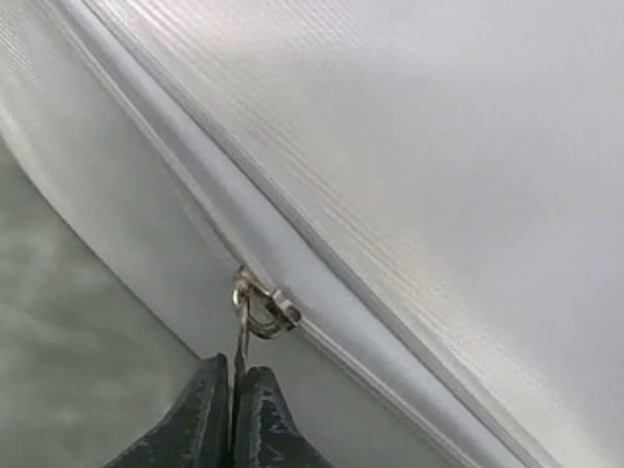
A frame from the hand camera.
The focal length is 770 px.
The camera is separated from pixel (x=545, y=307) by 13.9 cm.
The straight-line distance between pixel (x=344, y=174) and pixel (x=394, y=127) is 1.3 cm.
The distance separating pixel (x=435, y=38) and pixel (x=545, y=307) is roughly 5.2 cm.
The depth of pixel (x=281, y=283) is 12.6 cm.
Seen from the camera, pixel (x=394, y=127) lies at a depth of 13.1 cm.
